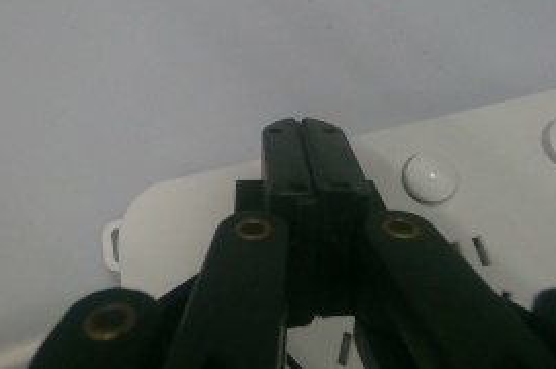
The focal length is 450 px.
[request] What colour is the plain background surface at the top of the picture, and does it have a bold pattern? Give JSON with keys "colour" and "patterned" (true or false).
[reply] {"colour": "pale grey", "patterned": false}
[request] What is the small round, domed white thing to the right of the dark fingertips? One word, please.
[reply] button
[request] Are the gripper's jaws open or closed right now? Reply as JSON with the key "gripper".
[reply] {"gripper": "closed"}
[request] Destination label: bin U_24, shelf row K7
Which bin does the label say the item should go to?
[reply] Bin U_24
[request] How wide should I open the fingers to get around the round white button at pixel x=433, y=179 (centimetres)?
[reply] 1.5 cm
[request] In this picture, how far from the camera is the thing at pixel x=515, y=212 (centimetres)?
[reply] 12.0 cm
